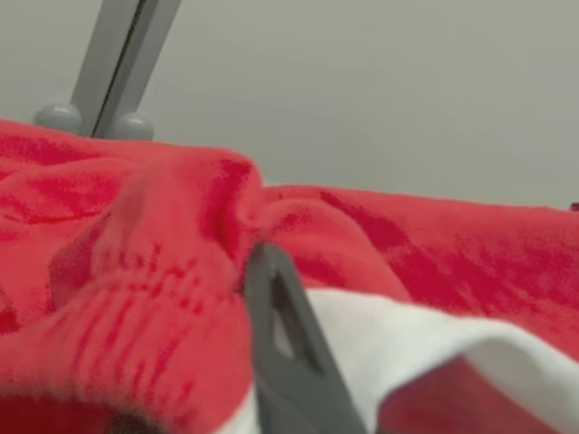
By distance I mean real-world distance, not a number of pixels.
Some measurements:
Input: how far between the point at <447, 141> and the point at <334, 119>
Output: 0.15 m.
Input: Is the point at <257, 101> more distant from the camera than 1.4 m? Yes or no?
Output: No.
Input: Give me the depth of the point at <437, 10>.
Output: 0.66 m.
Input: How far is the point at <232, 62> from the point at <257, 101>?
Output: 0.05 m.
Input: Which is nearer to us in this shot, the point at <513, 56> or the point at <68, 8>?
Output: The point at <68, 8>.
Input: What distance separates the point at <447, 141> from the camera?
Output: 0.77 m.
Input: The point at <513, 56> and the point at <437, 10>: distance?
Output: 0.12 m.
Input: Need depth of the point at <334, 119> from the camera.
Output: 0.70 m.
